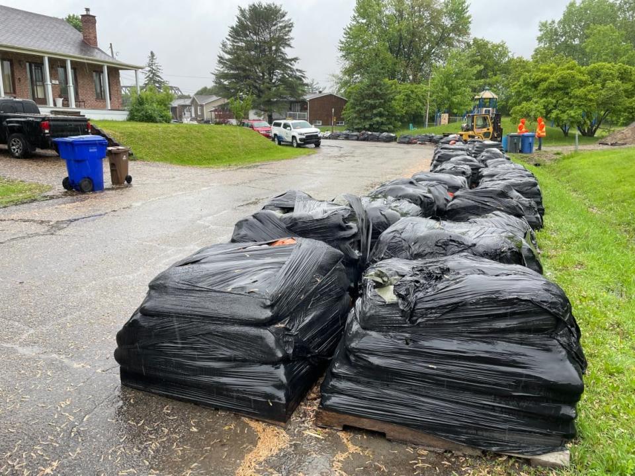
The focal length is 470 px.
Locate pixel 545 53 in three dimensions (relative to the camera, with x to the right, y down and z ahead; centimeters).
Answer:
(2267, -1840, 4675)

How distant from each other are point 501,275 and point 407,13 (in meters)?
59.3

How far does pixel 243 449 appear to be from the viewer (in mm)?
2285

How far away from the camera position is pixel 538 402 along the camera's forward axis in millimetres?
2102

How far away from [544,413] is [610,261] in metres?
3.99

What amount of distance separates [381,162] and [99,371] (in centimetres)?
1640

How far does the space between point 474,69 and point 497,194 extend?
1757 inches

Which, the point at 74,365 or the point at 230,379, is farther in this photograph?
the point at 74,365

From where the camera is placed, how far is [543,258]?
5.32 meters

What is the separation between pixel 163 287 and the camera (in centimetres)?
264

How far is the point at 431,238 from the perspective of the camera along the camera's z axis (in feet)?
11.1

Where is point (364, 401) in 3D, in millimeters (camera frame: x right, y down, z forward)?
(234, 809, 2320)

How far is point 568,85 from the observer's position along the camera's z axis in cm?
2698

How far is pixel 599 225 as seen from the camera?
24.3ft

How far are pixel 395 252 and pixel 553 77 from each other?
94.9ft

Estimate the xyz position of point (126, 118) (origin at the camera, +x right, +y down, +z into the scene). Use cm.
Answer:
(-1011, -633, 2489)

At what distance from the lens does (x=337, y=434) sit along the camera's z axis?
7.87 feet

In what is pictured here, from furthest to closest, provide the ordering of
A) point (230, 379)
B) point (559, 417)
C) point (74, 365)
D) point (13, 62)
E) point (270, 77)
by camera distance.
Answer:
point (270, 77), point (13, 62), point (74, 365), point (230, 379), point (559, 417)

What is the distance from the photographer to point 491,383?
2.14m

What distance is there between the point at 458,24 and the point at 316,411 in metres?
61.1

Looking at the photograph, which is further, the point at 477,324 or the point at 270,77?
the point at 270,77

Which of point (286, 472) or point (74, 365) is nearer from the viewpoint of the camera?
point (286, 472)

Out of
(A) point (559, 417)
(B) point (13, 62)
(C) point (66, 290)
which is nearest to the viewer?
(A) point (559, 417)
